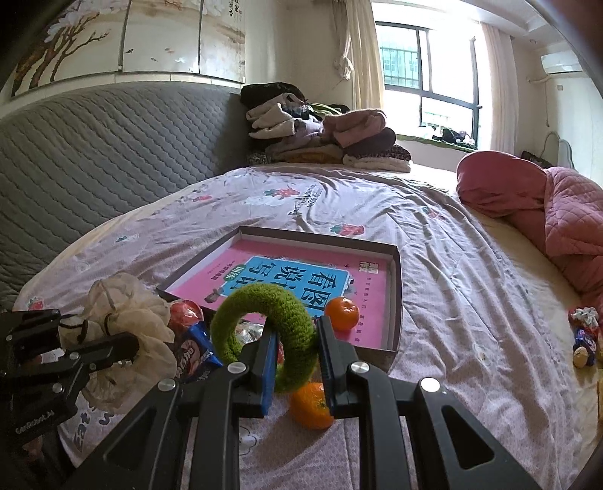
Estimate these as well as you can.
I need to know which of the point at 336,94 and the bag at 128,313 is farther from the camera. The point at 336,94.
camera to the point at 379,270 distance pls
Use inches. 13.7 inches.
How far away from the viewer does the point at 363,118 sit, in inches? 41.4 inches.
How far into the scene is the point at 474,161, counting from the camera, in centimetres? 60.9 centimetres.
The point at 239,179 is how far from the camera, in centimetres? 86.3 centimetres.
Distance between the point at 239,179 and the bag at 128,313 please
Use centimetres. 84.3 centimetres.
